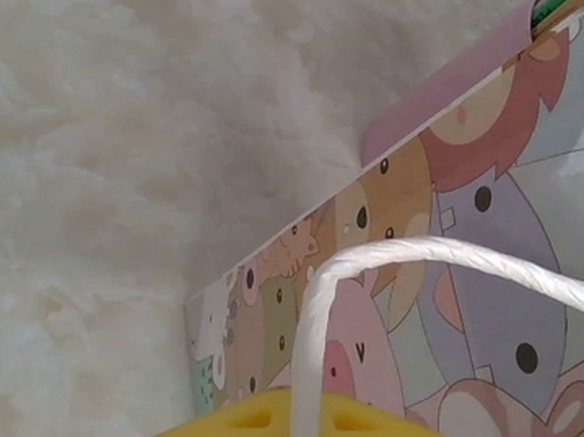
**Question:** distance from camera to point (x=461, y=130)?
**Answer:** 157 millimeters

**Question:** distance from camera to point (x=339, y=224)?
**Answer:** 209 millimeters

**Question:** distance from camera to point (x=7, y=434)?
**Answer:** 291 millimeters

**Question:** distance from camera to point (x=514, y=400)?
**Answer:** 136 millimeters

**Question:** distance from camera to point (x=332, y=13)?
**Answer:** 481 millimeters

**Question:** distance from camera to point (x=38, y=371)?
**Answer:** 306 millimeters

